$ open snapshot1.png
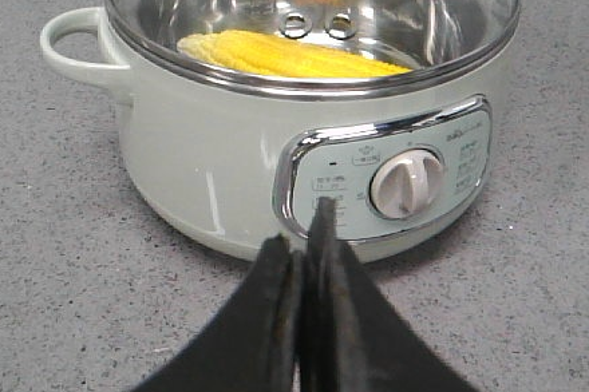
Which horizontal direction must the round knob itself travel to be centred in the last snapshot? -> left
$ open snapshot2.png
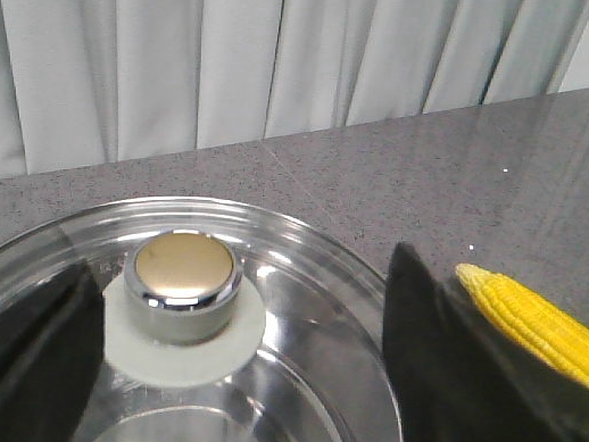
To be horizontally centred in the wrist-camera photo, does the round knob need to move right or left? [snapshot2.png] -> right
